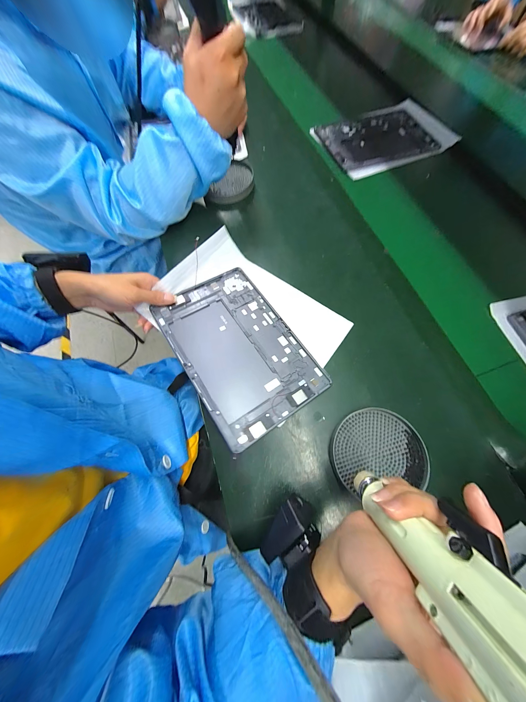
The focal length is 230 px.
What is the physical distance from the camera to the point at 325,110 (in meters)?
0.612

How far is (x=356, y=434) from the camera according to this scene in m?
0.303

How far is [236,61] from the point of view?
320 mm

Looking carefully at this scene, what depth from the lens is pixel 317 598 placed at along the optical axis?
0.178m

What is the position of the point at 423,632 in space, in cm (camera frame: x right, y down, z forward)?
(8.2, 14.3, 11.5)

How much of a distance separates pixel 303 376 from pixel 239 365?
95mm

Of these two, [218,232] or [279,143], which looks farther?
[279,143]

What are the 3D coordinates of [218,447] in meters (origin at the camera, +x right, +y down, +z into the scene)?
(-0.061, 0.132, 0.311)

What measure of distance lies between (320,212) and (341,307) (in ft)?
0.710

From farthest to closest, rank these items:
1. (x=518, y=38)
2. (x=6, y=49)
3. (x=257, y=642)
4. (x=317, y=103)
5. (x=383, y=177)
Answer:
(x=518, y=38), (x=317, y=103), (x=383, y=177), (x=6, y=49), (x=257, y=642)

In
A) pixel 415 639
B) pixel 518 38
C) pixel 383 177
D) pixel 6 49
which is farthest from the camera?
pixel 518 38

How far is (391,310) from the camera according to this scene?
36.3cm

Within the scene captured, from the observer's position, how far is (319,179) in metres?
0.480

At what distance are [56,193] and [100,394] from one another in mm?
316

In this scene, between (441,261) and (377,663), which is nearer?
(377,663)

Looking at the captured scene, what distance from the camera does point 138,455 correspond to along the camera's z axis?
269mm

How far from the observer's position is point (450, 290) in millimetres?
392

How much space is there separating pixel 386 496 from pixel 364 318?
0.846 feet

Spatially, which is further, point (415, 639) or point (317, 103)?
point (317, 103)

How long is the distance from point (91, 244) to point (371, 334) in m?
0.644

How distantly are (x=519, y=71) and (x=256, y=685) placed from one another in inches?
61.02

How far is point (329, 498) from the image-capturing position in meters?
0.284

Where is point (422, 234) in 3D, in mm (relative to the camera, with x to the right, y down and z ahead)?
(306, -223, 437)
